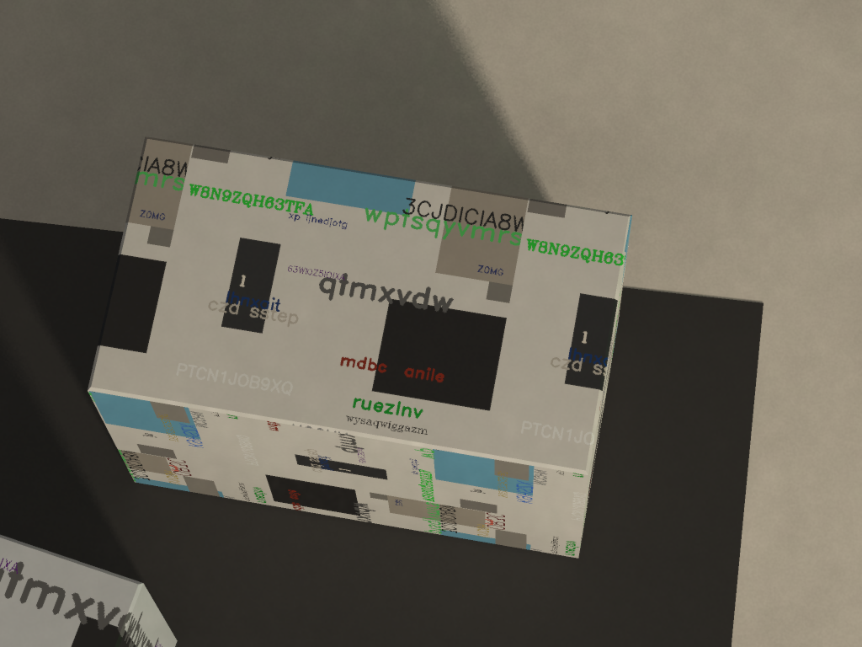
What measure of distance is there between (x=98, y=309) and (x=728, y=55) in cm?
19.0

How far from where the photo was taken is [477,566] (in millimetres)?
727

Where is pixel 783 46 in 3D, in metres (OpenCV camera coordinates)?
(0.099, -0.078, 0.771)

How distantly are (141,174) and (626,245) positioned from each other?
4.69 inches

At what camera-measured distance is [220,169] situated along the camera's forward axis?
0.667m

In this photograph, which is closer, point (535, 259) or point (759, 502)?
point (535, 259)

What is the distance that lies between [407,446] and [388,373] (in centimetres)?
1.8

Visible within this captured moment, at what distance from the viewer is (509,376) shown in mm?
650

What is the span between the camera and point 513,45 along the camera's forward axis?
0.773 meters

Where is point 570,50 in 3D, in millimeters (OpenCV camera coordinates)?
(39, -77, 772)

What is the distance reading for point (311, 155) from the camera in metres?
0.764

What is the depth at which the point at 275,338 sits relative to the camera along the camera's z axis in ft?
2.145

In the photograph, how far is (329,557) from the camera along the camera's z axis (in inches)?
28.70

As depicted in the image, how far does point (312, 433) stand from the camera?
2.139 ft

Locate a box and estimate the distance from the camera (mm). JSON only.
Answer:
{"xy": [361, 344], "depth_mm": 653}

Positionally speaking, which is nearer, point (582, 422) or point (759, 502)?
point (582, 422)

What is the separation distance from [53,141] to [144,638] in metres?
0.162
